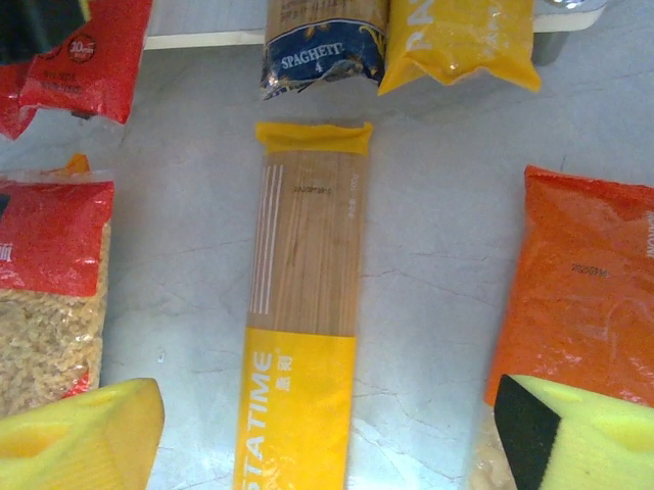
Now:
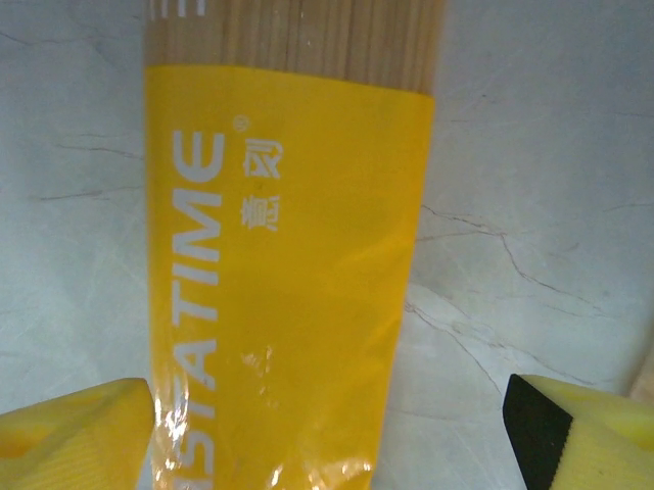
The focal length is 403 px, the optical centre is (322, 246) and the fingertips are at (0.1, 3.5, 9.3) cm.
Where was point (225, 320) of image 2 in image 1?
[268, 428]
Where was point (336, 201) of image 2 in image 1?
[312, 379]
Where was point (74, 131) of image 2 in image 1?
[215, 343]
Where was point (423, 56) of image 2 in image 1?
[347, 322]
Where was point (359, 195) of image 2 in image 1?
[322, 376]
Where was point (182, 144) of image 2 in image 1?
[257, 356]
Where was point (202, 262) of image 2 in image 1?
[261, 402]
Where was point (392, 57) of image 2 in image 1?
[334, 323]
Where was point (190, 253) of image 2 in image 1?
[256, 399]
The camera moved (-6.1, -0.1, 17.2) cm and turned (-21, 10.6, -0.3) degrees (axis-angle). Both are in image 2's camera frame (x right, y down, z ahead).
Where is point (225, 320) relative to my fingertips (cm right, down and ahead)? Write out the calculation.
Match in image 1: (268, 428)
Lens distortion: small
Without the rotation = (268, 428) rotated by (21, -10.6, 0.3) degrees = (197, 272)
Shift in y = 272 - 320 = -48 px
Pixels from centre = 272 - 246 = 26 px
Depth = (focal length · move down - pixels from centre · move ahead) / shift = (403 · (-0.1) - 26 · 17.2) / (-48) = (-40.3 - 447.2) / (-48) = -487.5 / (-48) = 10.2 cm
Right of the camera = (x - centre x) · depth / focal length = (225 - 322) · 10.2 / 403 = -2.5 cm
Down from the camera = (y - centre y) · depth / focal length = (320 - 246) · 10.2 / 403 = 1.9 cm
Offset = (right, down, depth) - fingertips = (-2.5, 1.9, 10.2) - (0.1, 3.5, 9.3) = (-2.6, -1.6, 0.9) cm
Is that point where the fingertips would close? maybe
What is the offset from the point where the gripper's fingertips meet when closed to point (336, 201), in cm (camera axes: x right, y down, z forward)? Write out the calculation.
Match in image 1: (312, 379)
Lens distortion: small
Without the rotation = (312, 379) rotated by (21, -10.6, 0.3) degrees = (237, 227)
Shift in x = 237 - 336 = -99 px
Pixels from centre = 237 - 322 = -85 px
Depth = (focal length · move right - pixels from centre · move ahead) / shift = (403 · (-6.1) - (-85) · 17.2) / (-99) = (-2458.3 - (-1462)) / (-99) = -996.3 / (-99) = 10.1 cm
Right of the camera = (x - centre x) · depth / focal length = (336 - 322) · 10.1 / 403 = 0.4 cm
Down from the camera = (y - centre y) · depth / focal length = (201 - 246) · 10.1 / 403 = -1.1 cm
Offset = (right, down, depth) - fingertips = (0.4, -1.1, 10.1) - (0.1, 3.5, 9.3) = (0.3, -4.6, 0.8) cm
Is that point where the fingertips would close? no
